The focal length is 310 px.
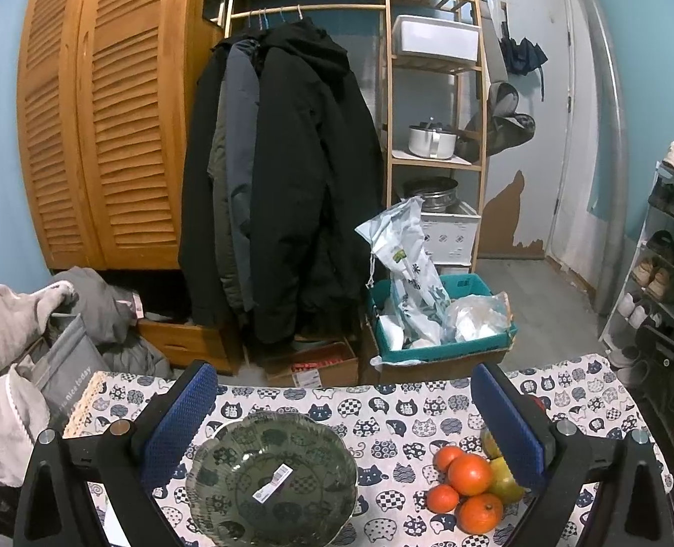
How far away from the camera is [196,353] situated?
3.041 ft

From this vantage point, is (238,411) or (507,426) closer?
(507,426)

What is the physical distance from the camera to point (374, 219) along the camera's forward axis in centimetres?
62.7

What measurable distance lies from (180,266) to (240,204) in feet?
0.805

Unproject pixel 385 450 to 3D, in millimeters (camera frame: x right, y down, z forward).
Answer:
(71, 262, 395)

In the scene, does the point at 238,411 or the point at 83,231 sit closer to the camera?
the point at 238,411

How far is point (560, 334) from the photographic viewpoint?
1.141m

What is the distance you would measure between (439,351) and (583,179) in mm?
1635

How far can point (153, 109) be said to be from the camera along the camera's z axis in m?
0.567

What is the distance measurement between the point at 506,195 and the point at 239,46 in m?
1.630

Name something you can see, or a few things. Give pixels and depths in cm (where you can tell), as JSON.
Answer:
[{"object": "cat-print tablecloth", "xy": [394, 415], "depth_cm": 46.6}, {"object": "dark green glass bowl", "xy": [272, 485]}, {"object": "yellow-green pear", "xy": [507, 480]}]

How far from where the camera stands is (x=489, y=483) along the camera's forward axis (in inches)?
11.87

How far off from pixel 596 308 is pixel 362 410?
1582 millimetres

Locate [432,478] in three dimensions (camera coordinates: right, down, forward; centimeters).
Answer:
(14.1, 30.5, 36.4)

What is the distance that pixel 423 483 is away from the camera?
35.8cm

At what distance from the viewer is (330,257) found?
2.465 feet

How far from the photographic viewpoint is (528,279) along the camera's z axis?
157.3 cm

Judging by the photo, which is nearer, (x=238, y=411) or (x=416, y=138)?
(x=238, y=411)
